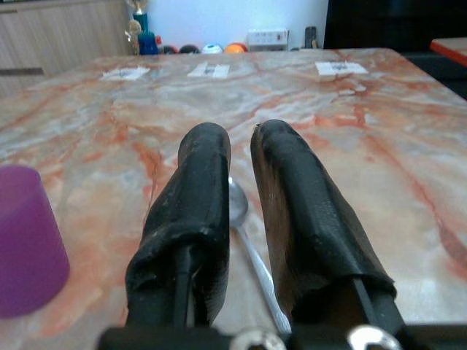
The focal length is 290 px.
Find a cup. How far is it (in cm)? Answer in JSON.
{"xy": [25, 233], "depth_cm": 17.6}
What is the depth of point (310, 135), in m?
0.40
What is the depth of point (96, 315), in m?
0.20
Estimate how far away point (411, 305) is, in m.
0.19
